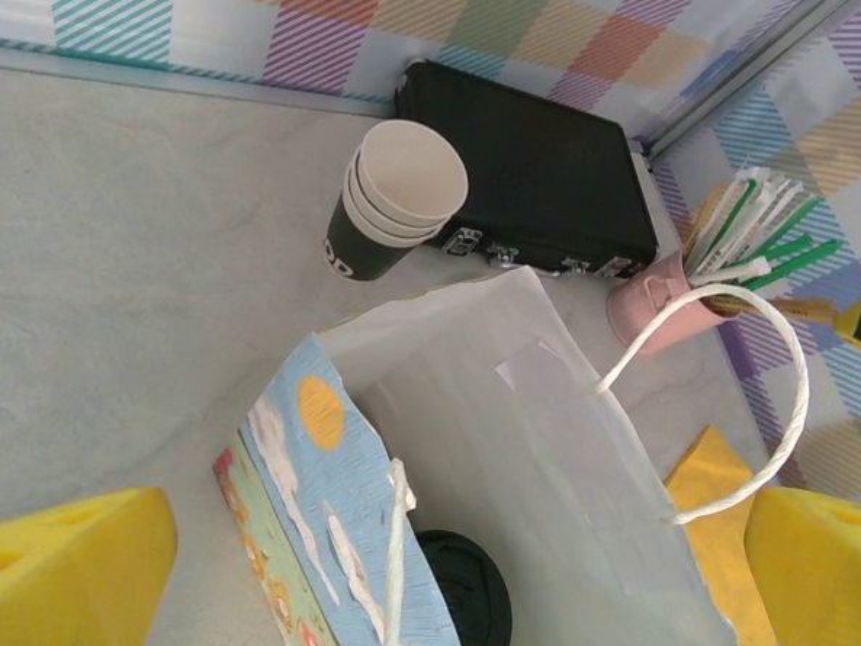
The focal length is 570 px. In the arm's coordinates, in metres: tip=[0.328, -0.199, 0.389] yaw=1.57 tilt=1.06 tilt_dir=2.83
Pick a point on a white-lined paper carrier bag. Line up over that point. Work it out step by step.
White-lined paper carrier bag: pixel (568, 463)
Where the gripper would land: (192, 605)
Offset right in the image ≈ 0.140 m
Offset up in the image ≈ 0.058 m
Image right, in the arm's axes = (cos(yaw), sin(yaw)) = (cos(1.57), sin(1.57)) = (0.001, 1.000)
Image up, in the arm's axes = (-sin(yaw), cos(yaw)) = (-1.000, 0.001)
Move = offset right × image right + offset up × image up = 0.140 × (0.001, 1.000) + 0.058 × (-1.000, 0.001) = (-0.058, 0.140) m
Target = tip + move = (0.328, -0.199) + (-0.058, 0.140) = (0.270, -0.059) m
Distance to move = √((-0.058)² + 0.140²) = 0.152 m
Lined up before moving (within 0.02 m)? 0.152 ≥ 0.02, so no
